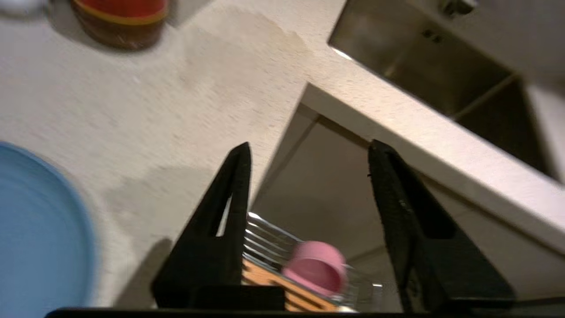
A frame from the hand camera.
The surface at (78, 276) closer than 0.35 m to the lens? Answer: yes
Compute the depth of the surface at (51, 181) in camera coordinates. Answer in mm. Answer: 212 mm
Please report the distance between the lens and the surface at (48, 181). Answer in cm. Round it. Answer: 21 cm
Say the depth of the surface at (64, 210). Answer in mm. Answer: 207 mm
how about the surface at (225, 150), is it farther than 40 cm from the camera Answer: no
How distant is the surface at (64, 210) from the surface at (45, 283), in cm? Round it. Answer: 5 cm
